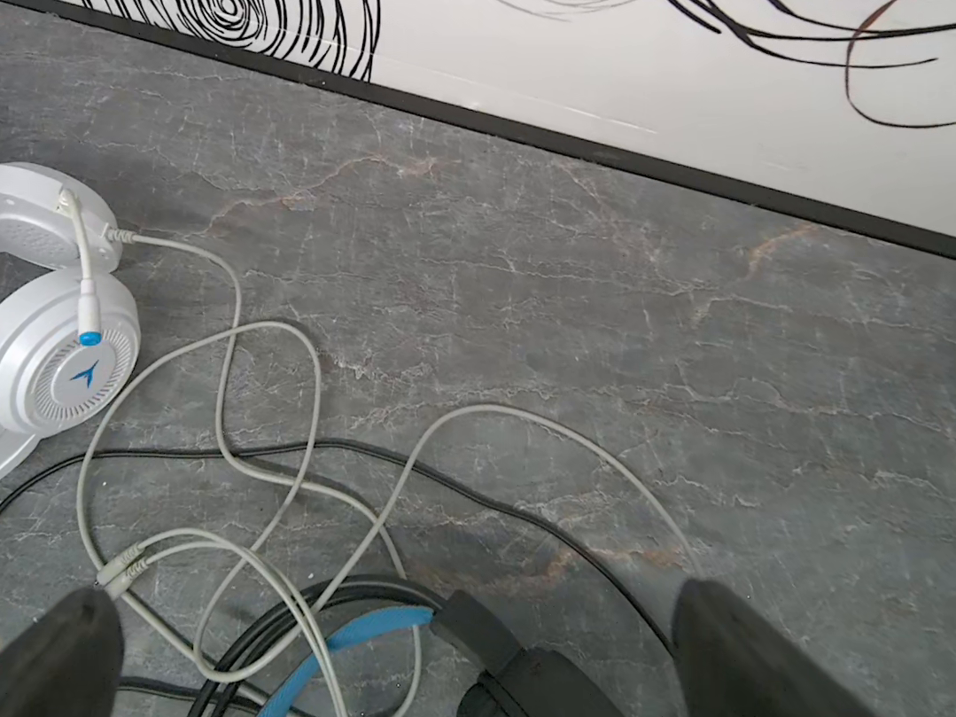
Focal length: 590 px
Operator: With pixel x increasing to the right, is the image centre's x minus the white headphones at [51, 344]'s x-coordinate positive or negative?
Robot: positive
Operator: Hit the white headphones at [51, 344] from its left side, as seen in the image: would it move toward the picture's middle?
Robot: yes
